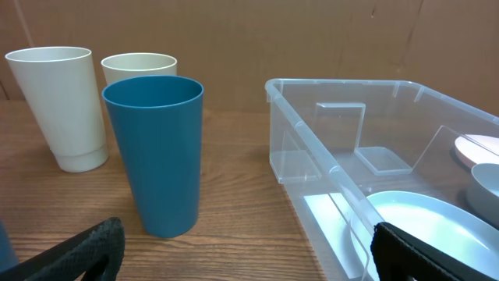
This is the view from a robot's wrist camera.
> How far do you have to raise or lower the gripper, in its own frame, to point straight at the beige cup at pixel (120,71)? [meters] Tell me briefly.
0.018 m up.
> If the hand keeps moving straight where it points, how far until the fingertips are level with the container at pixel (364,133)? [meters] Tell me briefly.
0.348 m.
> How much do the fingers need to go left or right to get in line with the container at pixel (364,133)? [meters] Tell me briefly.
0.207 m right or so.
> The beige cup at pixel (120,71) — how far ahead of the fingertips along the approach axis? [meters] Tell me briefly.
Something like 0.217 m.
> Need the left-right offset of the beige cup at pixel (120,71) wrt the fingertips. [meters] Tell me briefly.
Estimate: 0.145 m left.
